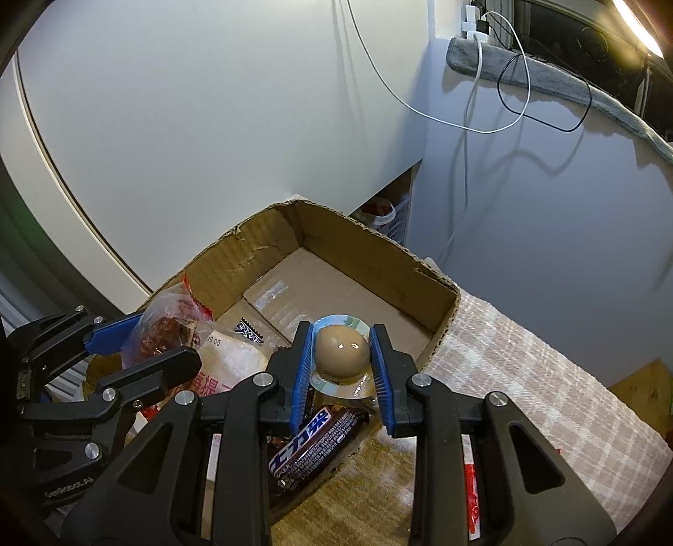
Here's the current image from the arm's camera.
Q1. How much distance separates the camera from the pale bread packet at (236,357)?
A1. ~0.14 meters

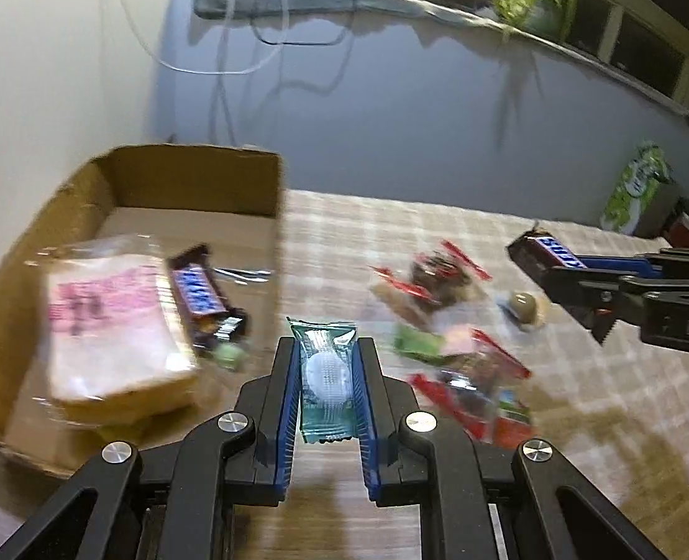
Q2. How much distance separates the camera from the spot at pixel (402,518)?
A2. ~0.17 meters

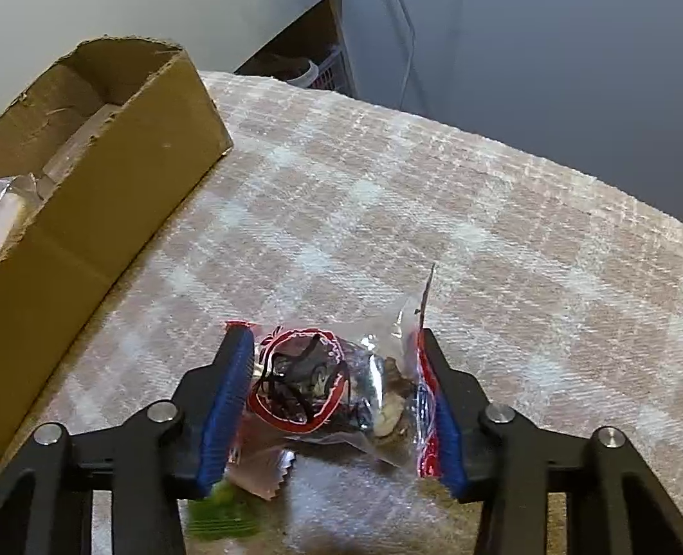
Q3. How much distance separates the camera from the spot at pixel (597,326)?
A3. ~0.12 meters

